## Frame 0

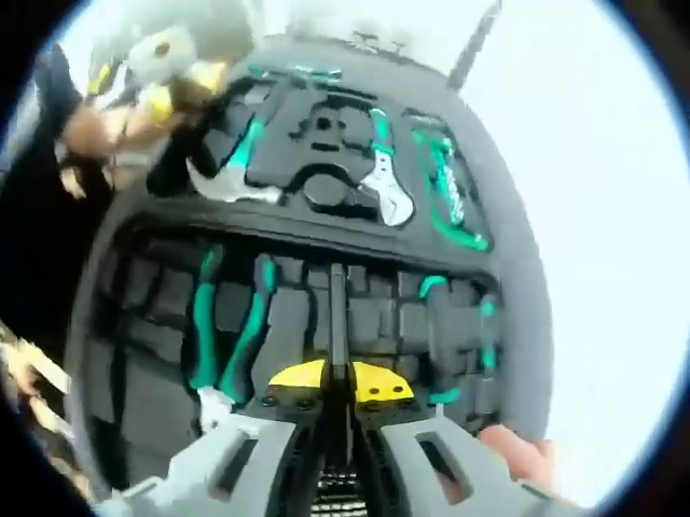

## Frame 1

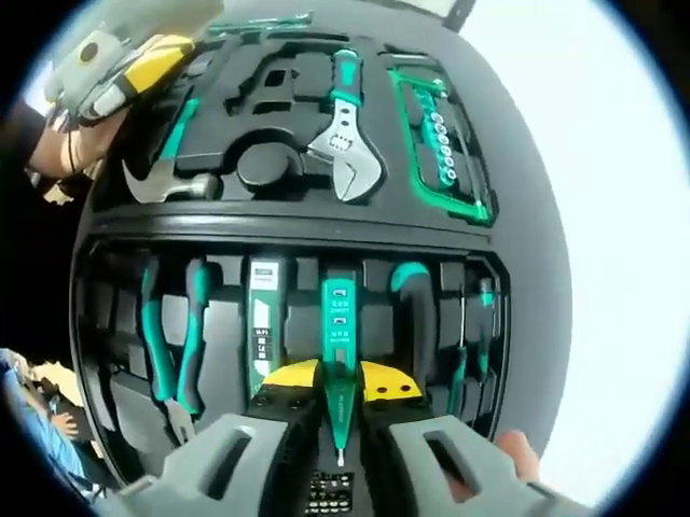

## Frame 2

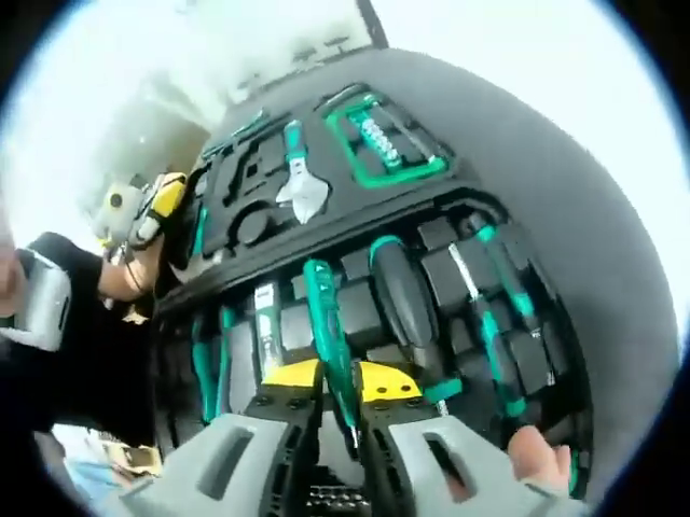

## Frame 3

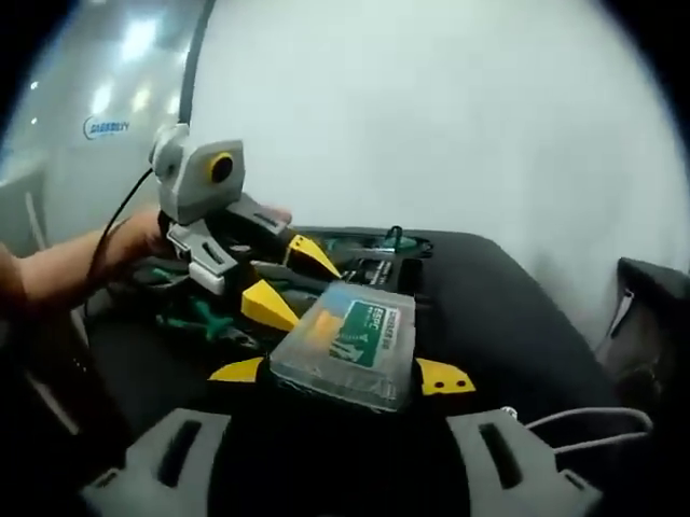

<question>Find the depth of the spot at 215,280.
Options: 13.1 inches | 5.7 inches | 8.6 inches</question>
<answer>5.7 inches</answer>
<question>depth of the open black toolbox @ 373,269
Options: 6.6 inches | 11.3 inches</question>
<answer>11.3 inches</answer>
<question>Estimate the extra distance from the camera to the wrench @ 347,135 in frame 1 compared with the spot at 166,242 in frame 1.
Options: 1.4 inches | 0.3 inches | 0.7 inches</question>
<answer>1.4 inches</answer>
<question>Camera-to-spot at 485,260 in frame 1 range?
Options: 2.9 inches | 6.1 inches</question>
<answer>6.1 inches</answer>
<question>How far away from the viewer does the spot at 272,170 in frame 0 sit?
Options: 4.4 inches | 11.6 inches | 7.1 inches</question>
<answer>7.1 inches</answer>
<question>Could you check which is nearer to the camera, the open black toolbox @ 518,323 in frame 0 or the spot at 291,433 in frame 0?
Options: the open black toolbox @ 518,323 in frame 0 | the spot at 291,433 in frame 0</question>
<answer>the spot at 291,433 in frame 0</answer>
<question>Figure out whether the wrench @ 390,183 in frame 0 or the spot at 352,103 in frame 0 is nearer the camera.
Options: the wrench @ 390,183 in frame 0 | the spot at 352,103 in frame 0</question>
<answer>the wrench @ 390,183 in frame 0</answer>
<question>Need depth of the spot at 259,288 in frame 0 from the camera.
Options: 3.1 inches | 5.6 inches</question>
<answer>5.6 inches</answer>
